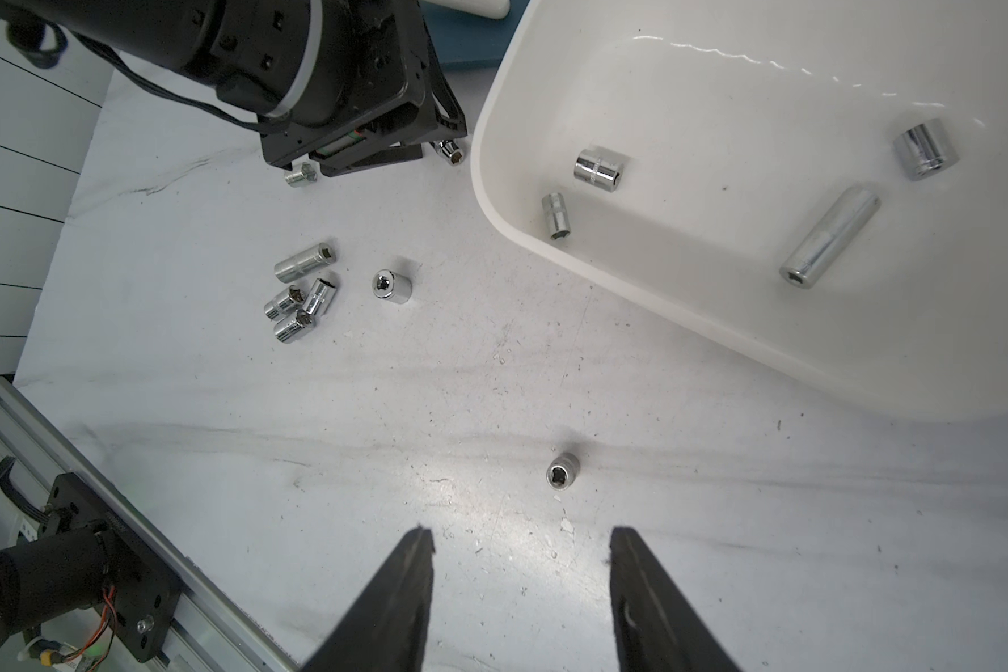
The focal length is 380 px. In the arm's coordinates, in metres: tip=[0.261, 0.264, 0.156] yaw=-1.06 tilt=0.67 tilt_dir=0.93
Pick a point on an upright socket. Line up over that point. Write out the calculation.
Upright socket: pixel (562, 470)
Spot straight below the gripper: (596, 458)
Error right in the picture ≈ -0.016 m
Error up in the picture ≈ -0.004 m
Picture right, in the arm's axes = (cos(yaw), sin(yaw)) = (cos(-1.06), sin(-1.06)) = (0.489, -0.872)
Picture up, in the arm's axes = (-sin(yaw), cos(yaw)) = (0.872, 0.489)
Move = error right × picture right + error up × picture up = -0.016 × (0.489, -0.872) + (-0.004) × (0.872, 0.489) = (-0.011, 0.012) m
Goal = tip + move = (0.261, 0.264) + (-0.011, 0.012) = (0.250, 0.276) m
Length of the move = √((-0.011)² + 0.012²) = 0.016 m
Already lined up (within 0.02 m)? 0.016 < 0.02, so yes
